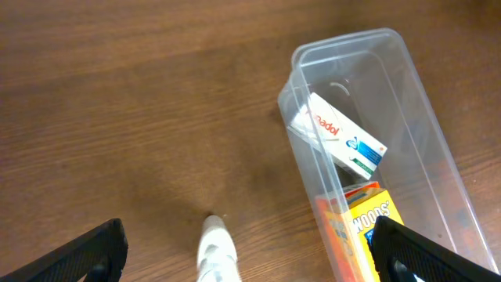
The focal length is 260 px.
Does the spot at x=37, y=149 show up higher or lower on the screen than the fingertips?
higher
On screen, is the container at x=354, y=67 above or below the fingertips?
above
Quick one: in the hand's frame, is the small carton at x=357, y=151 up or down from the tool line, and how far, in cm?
down 7.9 centimetres
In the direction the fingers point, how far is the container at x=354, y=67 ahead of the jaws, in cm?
26.9 centimetres
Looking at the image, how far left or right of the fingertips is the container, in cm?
right 13.6 centimetres
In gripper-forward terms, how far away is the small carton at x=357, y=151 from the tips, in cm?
21.1 centimetres
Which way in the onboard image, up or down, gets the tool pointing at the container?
up
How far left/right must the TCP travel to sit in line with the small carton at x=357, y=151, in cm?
right 13.5 centimetres
